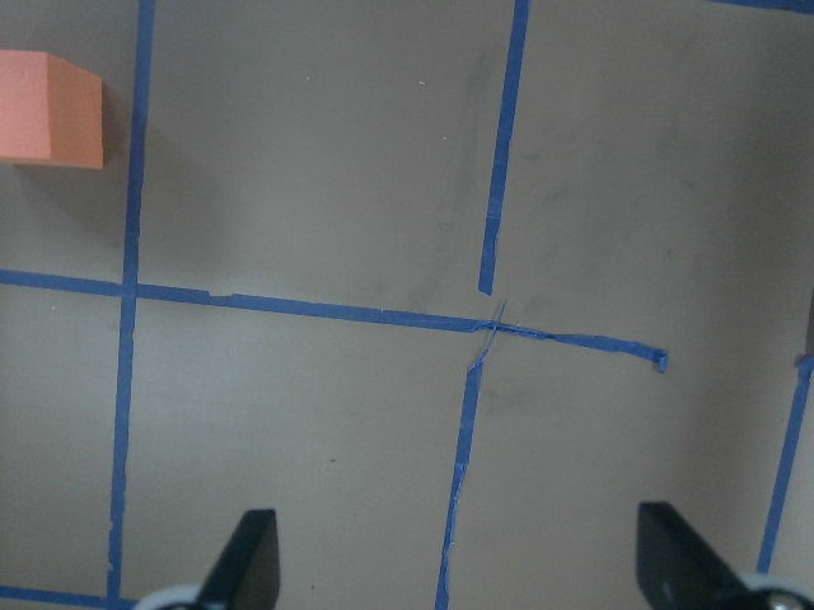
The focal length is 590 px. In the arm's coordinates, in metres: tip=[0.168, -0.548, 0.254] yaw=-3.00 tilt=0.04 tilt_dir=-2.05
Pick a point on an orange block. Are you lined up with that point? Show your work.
Orange block: at (48, 95)
Going straight down, the gripper lands at: (421, 363)
Offset right in the picture ≈ -0.209 m
Offset up in the picture ≈ 0.171 m
Picture right, in the arm's axes = (cos(yaw), sin(yaw)) = (cos(-3.00), sin(-3.00)) = (-0.990, -0.141)
Picture up, in the arm's axes = (-sin(yaw), cos(yaw)) = (0.141, -0.990)
Move = offset right × picture right + offset up × picture up = -0.209 × (-0.990, -0.141) + 0.171 × (0.141, -0.990) = (0.231, -0.140) m
New position = tip + move = (0.168, -0.548) + (0.231, -0.140) = (0.399, -0.688) m
Distance to move = √(0.231² + (-0.140)²) = 0.270 m
Lined up (within 0.02 m)? 0.270 ≥ 0.02, so no
